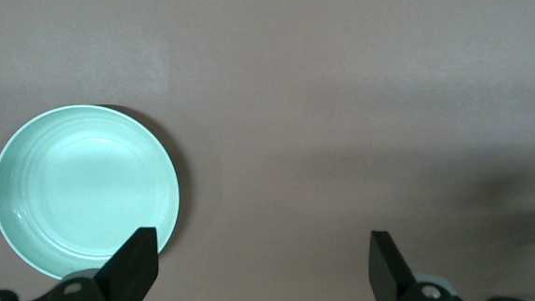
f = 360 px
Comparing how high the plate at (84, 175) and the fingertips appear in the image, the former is higher.
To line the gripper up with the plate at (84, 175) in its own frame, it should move 8.6 inches to the left and 1.1 inches down.
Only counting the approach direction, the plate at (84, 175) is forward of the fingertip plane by 9.4 inches.
